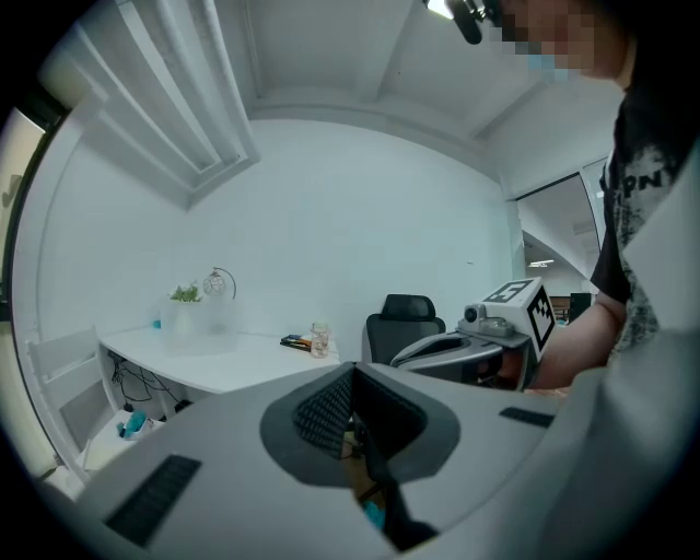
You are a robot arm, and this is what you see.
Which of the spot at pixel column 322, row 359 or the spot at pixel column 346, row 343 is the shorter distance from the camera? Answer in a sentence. For the spot at pixel column 322, row 359 versus the spot at pixel column 346, row 343, closer to the camera is the spot at pixel column 322, row 359.
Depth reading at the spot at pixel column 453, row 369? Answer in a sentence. The image puts the spot at pixel column 453, row 369 at a depth of 0.121 metres.
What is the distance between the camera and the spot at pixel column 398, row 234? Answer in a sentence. Relative to the camera, the spot at pixel column 398, row 234 sits at a depth of 1.131 metres.
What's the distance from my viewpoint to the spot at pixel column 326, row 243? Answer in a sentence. From where the picture was taken, the spot at pixel column 326, row 243 is about 1.046 metres away.
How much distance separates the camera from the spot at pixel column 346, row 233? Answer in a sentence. From the viewpoint of this photo, the spot at pixel column 346, row 233 is 1.070 metres away.
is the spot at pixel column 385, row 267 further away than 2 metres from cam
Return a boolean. False
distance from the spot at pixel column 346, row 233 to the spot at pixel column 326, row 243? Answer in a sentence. The straight-line distance between the spot at pixel column 346, row 233 and the spot at pixel column 326, row 243 is 0.147 metres.
